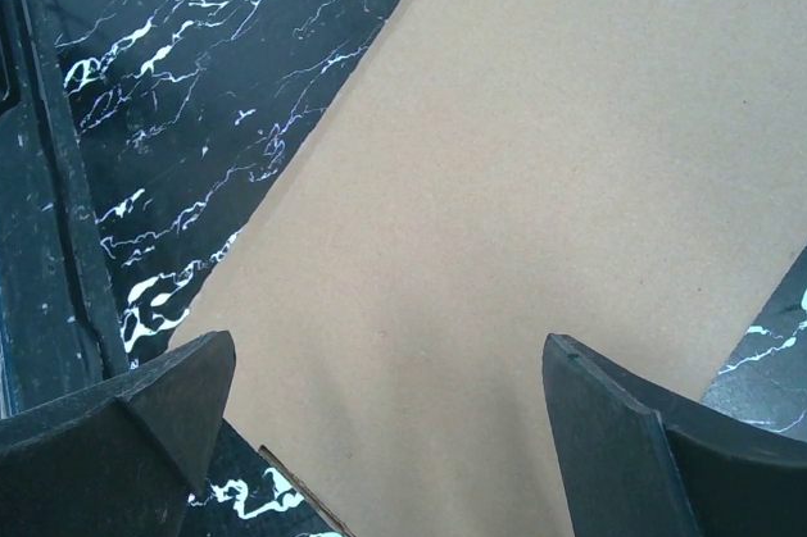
> If the jaws kept going straight ahead, would they pass within 2 inches of the cardboard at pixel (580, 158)? Yes or no?
no
> What forward distance along the tool axis separates the fingertips from the cardboard in inches? Reply in plain English.
I'd say 5.3 inches.
